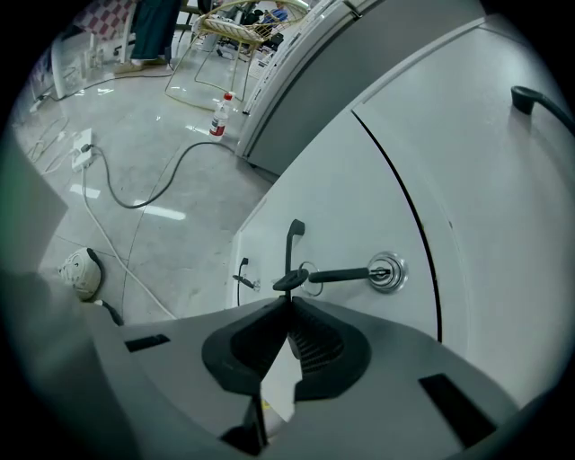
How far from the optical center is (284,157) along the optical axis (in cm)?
55.0

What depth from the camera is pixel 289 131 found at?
43.5cm

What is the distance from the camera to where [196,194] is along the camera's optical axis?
416 mm

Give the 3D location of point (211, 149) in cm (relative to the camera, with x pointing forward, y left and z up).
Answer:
(50.2, 35.1, 36.6)

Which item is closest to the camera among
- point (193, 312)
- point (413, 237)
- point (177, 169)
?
point (413, 237)

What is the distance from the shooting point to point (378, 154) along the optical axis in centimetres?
7.8

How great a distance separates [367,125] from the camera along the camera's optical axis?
89mm

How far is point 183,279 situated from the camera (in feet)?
1.041

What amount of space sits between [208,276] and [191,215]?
20.7cm

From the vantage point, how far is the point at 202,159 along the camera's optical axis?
0.465 meters

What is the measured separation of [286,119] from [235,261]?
49.0cm

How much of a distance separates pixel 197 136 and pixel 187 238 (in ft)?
1.602

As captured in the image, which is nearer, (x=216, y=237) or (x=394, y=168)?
(x=394, y=168)

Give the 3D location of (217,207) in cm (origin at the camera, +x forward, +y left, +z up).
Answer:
(45.1, 26.0, 8.7)

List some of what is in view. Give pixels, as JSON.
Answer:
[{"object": "desk drawer", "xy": [341, 198]}]

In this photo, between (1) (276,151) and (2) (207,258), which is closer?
(2) (207,258)

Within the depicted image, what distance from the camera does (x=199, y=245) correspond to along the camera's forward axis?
14.82 inches

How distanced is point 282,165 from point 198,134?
1.433 ft
